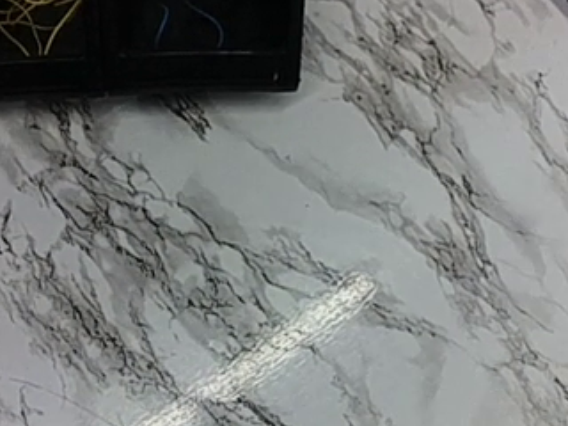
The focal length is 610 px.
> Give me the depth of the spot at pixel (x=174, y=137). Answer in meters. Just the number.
0.389
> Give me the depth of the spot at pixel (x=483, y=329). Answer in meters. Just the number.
0.372
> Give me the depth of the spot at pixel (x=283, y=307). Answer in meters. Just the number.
0.362
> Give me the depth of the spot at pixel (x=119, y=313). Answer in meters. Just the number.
0.349
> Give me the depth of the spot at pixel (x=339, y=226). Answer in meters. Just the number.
0.383
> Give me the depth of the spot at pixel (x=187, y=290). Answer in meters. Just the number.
0.358
